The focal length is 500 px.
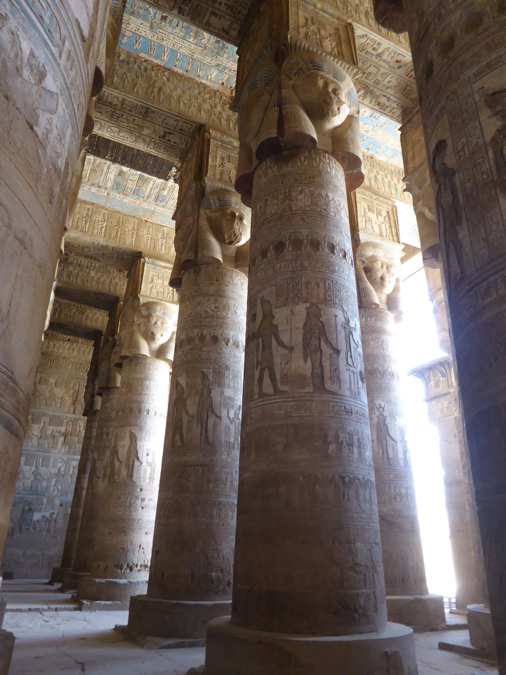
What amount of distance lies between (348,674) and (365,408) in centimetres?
172

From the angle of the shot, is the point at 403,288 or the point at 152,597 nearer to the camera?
the point at 152,597

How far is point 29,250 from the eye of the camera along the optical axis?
1.85 m

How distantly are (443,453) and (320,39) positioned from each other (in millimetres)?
8245

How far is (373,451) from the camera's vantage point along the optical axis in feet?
22.5

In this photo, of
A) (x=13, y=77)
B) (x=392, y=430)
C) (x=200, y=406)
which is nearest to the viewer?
(x=13, y=77)

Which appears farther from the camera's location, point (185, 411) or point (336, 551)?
point (185, 411)

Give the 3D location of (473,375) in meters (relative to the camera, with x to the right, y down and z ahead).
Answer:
(0.97, 0.16, 2.18)

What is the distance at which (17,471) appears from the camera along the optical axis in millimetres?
1859

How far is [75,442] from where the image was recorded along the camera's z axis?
1612 cm

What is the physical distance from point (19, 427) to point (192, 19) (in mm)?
6839

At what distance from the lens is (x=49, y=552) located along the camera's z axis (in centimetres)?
1486

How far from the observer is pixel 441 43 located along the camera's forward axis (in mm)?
2926

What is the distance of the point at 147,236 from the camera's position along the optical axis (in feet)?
36.3

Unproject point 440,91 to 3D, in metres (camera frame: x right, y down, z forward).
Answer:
(1.08, -1.41, 2.85)

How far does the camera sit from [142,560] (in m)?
8.32

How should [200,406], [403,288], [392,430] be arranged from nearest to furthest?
[200,406]
[392,430]
[403,288]

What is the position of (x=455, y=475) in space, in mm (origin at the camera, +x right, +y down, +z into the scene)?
(4106, 2788, 10047)

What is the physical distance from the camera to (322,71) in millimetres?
5129

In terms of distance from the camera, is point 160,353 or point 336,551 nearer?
point 336,551

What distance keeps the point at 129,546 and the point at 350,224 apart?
255 inches

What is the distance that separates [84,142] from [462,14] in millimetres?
4416

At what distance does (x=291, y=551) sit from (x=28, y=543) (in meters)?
14.2
